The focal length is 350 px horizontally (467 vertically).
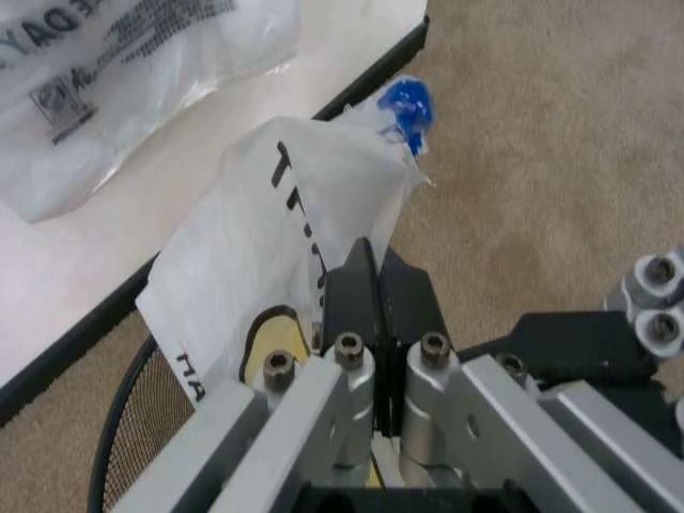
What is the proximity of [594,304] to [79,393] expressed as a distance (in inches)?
31.38

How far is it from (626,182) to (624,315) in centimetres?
70.4

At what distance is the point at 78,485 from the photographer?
460 millimetres

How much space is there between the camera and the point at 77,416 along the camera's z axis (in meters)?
0.487

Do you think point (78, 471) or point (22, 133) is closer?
point (22, 133)

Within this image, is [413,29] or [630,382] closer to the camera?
[630,382]

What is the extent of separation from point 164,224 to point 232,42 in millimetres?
232

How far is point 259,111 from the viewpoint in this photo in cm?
50.6

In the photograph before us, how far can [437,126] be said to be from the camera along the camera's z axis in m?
0.682

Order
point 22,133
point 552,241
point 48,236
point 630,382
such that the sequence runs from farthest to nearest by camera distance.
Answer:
1. point 552,241
2. point 48,236
3. point 22,133
4. point 630,382

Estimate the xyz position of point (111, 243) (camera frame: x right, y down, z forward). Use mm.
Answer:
(-294, -14, 444)

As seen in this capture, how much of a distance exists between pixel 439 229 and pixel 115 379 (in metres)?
0.542

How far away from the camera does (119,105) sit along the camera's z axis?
0.326 m

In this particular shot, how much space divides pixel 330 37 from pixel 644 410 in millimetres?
534

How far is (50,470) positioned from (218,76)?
455 mm

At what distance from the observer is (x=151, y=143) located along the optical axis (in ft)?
1.319

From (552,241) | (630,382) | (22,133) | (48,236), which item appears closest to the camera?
(630,382)

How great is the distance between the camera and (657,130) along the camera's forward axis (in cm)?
67.6

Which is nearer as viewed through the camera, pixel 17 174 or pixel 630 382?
pixel 630 382

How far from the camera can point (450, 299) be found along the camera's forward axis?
562mm

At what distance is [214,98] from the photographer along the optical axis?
1.427ft

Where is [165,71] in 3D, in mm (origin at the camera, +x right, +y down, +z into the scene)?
(-175, -141, 345)

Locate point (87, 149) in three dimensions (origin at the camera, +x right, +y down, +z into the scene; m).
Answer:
(-0.237, -0.076, 0.321)
